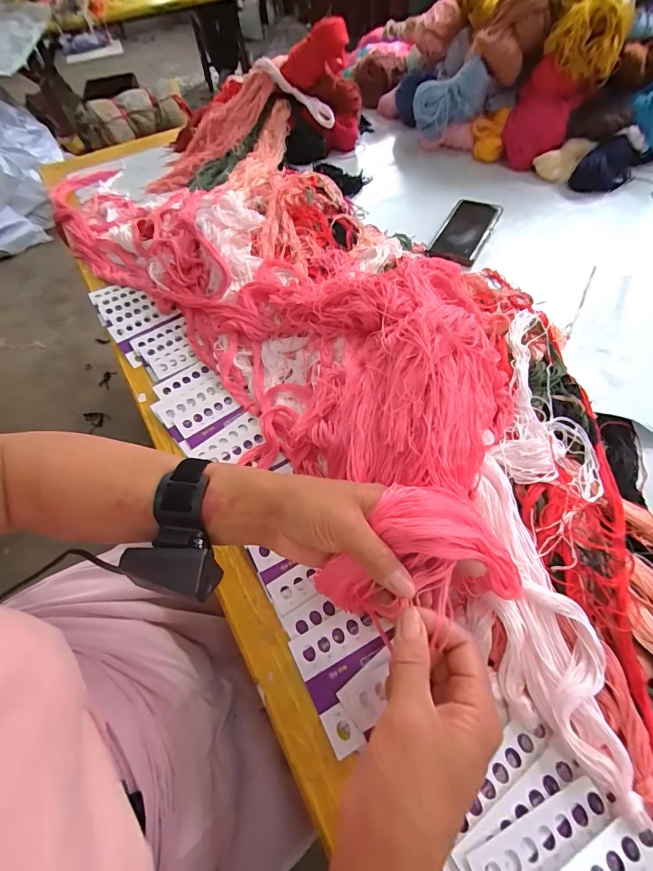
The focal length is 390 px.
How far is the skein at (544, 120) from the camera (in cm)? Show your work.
Edges: (564, 71), (514, 169)
True size ≈ 19.7 cm
Apparent size = √((564 - 514)² + (169 - 71)²) = 110 px
Depth = focal length · true size / apparent size = 390 · 19.7 / 110 = 69.8 cm
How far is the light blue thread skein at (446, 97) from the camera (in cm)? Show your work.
Edges: (414, 120), (489, 79)
True size ≈ 16.0 cm
Apparent size = √((489 - 414)² + (120 - 79)²) = 85 px
Depth = focal length · true size / apparent size = 390 · 16.0 / 85 = 73.4 cm
